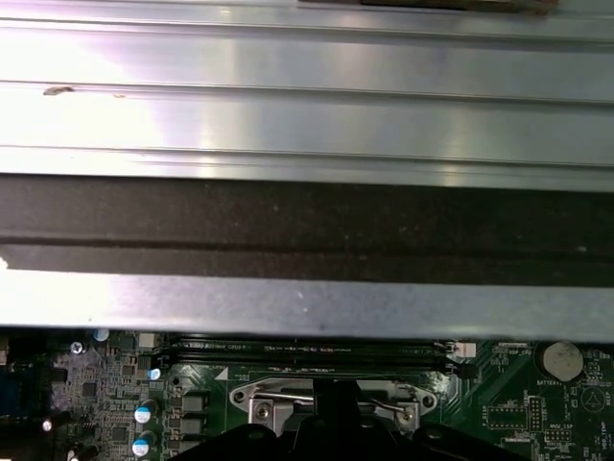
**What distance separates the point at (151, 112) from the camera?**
Roughly 234 mm

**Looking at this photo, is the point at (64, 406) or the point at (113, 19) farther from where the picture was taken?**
The point at (113, 19)

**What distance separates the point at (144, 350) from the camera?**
Roughly 189 mm

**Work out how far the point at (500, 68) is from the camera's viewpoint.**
Roughly 236 mm

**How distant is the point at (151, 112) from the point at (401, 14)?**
Roughly 168 mm

